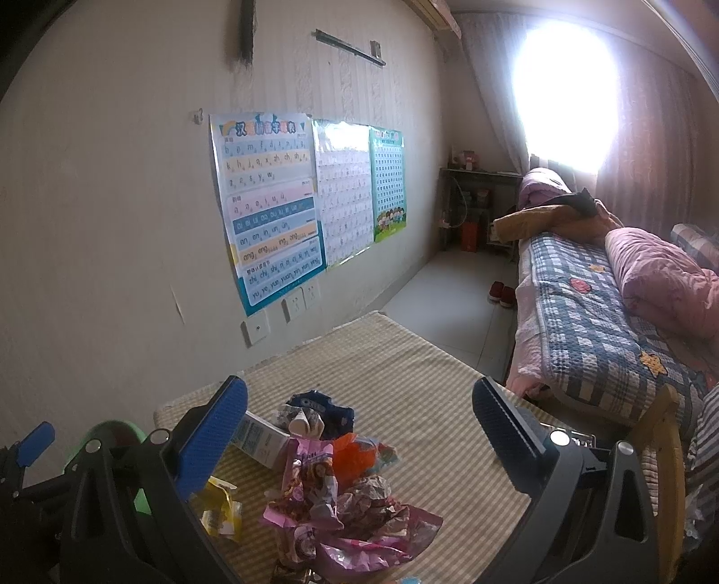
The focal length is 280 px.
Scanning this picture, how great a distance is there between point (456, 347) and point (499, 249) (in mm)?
1468

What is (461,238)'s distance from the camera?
2.321 m

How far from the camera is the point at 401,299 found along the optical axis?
64.93 inches

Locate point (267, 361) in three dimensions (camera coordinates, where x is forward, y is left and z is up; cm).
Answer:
(51.6, 18.1, -11.5)

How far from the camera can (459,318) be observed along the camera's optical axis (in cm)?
143.1

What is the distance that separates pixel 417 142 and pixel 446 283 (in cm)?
98.3

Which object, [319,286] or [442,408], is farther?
[319,286]

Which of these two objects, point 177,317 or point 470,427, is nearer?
point 470,427

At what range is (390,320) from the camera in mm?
625

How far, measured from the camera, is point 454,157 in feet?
7.347

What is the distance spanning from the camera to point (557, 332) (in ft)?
1.475

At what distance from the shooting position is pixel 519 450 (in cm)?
6.6

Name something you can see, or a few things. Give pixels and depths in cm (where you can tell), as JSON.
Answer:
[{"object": "bed", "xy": [597, 314]}, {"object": "carton", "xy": [263, 438], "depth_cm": 30.9}, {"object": "yellow wrapper", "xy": [220, 505], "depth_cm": 22.8}, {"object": "orange wrapper", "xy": [353, 454], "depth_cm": 28.1}, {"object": "dark blue packet", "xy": [321, 406], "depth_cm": 39.3}, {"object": "pink wrappers", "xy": [341, 516]}]

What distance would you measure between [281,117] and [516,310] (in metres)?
1.499

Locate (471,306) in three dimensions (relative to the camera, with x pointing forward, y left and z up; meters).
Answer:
(1.529, -0.657, -0.022)

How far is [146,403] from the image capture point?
1.690ft

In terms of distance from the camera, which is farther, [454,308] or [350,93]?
[454,308]

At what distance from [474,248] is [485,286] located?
702 millimetres
